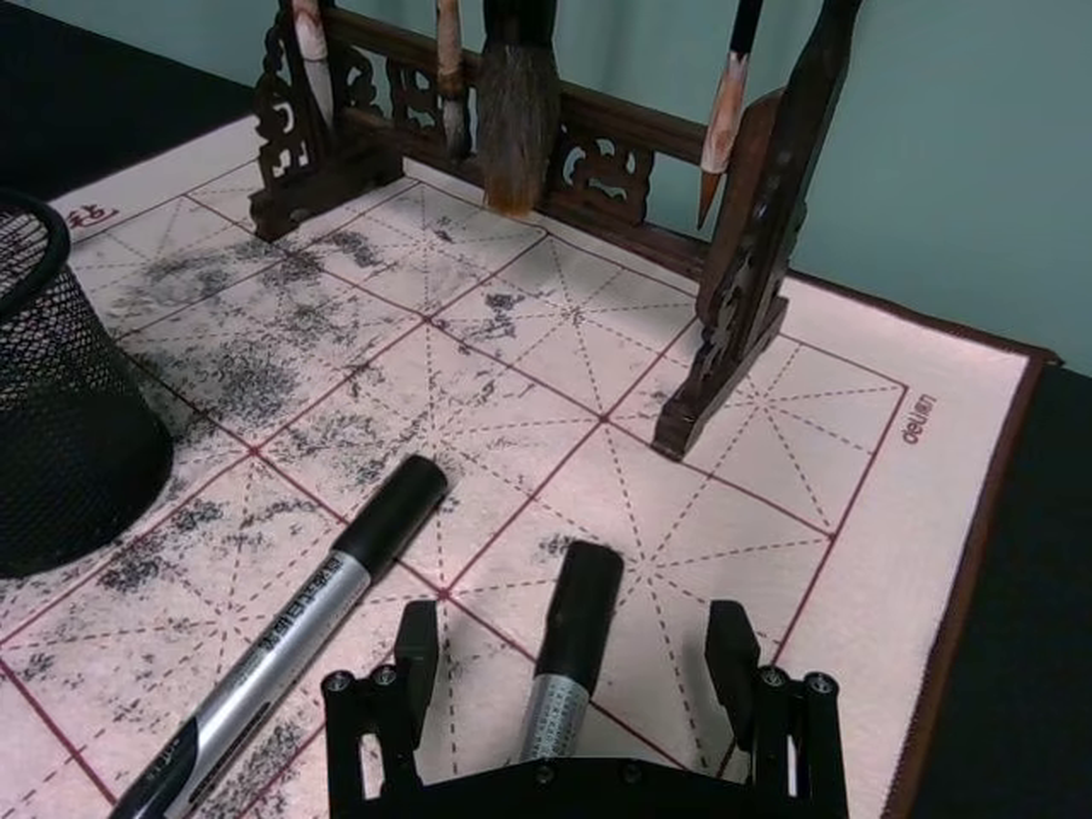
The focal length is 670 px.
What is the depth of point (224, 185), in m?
0.401
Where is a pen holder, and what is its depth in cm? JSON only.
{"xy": [62, 429], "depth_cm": 20.6}
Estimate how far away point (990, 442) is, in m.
0.275
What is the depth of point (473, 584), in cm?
22.7
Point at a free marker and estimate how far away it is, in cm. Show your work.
Pixel: (314, 618)
Edge pixels: (263, 633), (305, 668)
Span in the image = √((305 - 263)² + (668 - 633)²) = 55 px
Actual span ≈ 1.6 cm
Depth = focal length × actual span / span in the image = 670 × 1.6 / 55 = 19.5 cm
